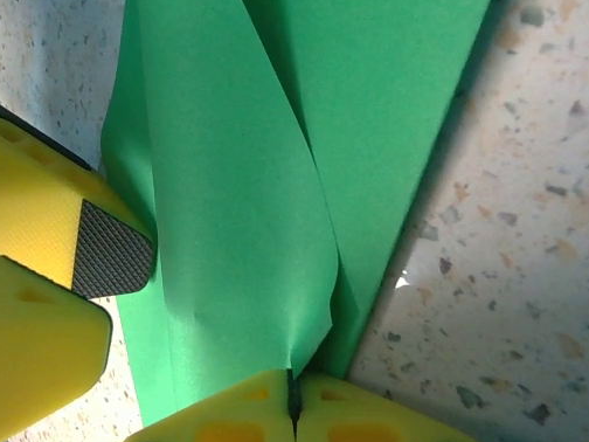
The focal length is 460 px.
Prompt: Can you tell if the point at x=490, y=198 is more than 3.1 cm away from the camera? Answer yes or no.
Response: Yes

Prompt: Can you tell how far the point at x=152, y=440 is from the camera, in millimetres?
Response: ~64 mm

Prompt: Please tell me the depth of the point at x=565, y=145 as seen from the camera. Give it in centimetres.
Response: ~5.7 cm

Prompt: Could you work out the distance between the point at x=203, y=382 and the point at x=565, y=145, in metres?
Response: ~0.089 m

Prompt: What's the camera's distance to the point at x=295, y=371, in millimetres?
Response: ~88 mm

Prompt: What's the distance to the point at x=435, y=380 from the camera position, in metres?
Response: ~0.074 m

